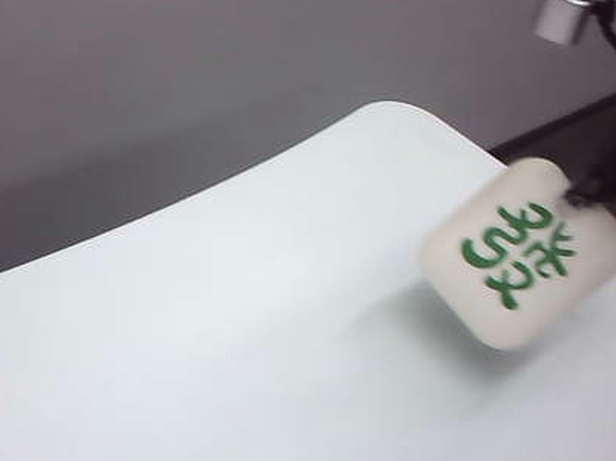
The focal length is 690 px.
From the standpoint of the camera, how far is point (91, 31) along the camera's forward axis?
784mm

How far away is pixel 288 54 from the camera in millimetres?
1025

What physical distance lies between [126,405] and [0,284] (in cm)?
11.8

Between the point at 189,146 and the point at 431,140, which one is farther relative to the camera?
the point at 189,146

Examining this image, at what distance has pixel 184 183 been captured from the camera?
3.503 ft

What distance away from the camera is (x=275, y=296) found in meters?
0.47

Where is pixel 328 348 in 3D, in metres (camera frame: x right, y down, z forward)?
(0.013, 0.076, 0.447)

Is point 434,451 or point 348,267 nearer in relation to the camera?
point 434,451

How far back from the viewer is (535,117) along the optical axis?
1756mm

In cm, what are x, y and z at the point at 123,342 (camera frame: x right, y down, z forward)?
(-11.2, 6.8, 41.5)

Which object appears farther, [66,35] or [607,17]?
[66,35]

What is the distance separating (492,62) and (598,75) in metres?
0.57

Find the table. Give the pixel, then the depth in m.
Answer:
(144, 392), 0.393 m

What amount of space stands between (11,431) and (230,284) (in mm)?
167

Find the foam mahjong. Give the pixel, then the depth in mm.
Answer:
[524,253], 400 mm

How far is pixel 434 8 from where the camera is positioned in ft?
3.84

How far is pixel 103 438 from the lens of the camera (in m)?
0.37

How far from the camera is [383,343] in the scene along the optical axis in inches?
18.14

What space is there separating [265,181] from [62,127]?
0.40 meters
